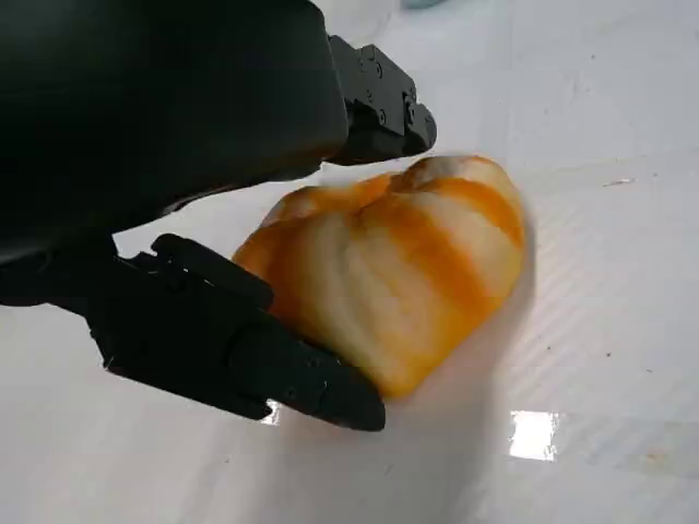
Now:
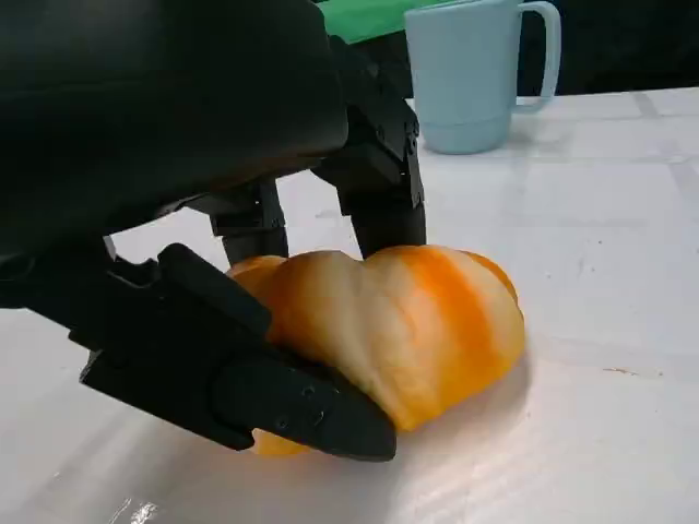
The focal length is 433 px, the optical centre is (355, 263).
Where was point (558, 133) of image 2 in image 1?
out of view
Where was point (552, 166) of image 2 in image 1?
out of view
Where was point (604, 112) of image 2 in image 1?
out of view
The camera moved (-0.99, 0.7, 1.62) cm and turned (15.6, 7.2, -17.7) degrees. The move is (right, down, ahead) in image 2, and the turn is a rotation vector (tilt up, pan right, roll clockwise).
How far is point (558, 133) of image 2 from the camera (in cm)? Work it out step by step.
In image 1: out of view, so can't triangulate
Estimated depth ≈ 34.5 cm
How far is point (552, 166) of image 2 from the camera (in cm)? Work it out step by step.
In image 1: out of view, so can't triangulate
Estimated depth ≈ 29.0 cm
